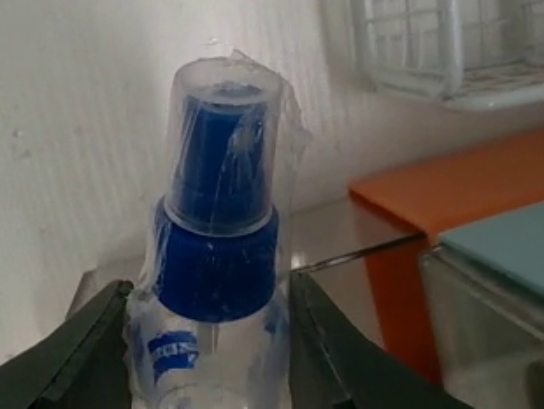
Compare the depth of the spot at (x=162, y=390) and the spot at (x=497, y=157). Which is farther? The spot at (x=497, y=157).
